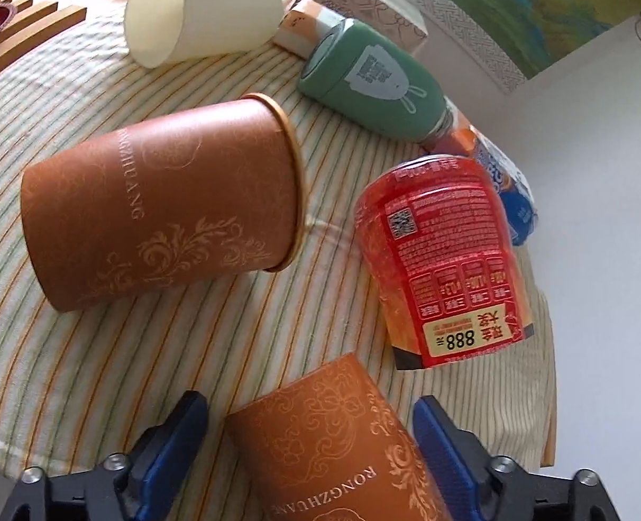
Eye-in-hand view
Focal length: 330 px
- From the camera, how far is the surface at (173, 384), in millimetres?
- 111 mm
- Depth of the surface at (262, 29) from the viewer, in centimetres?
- 19.2 cm
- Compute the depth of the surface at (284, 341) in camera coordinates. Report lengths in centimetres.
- 14.6 cm
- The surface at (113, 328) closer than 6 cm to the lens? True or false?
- false
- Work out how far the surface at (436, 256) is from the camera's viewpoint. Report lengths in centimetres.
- 13.6 cm
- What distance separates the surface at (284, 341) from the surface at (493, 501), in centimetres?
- 11.1 cm
